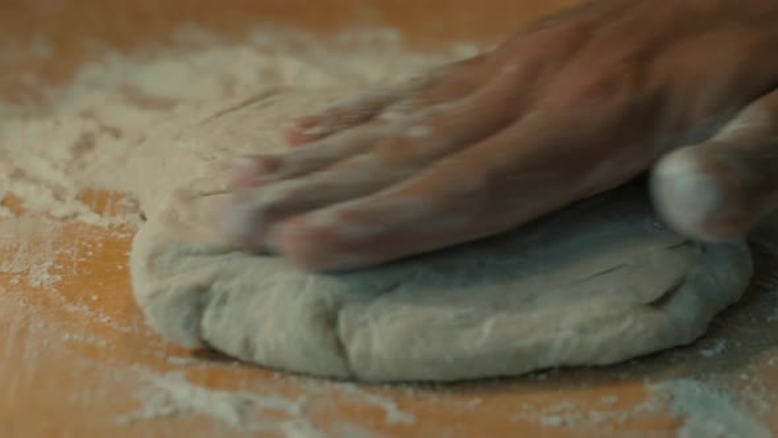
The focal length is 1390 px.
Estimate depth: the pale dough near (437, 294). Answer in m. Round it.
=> The distance from the camera to the pale dough near (437, 294) is 0.44 metres.
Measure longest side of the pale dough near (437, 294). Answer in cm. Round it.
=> Tip to tip, the pale dough near (437, 294) measures about 19 centimetres.
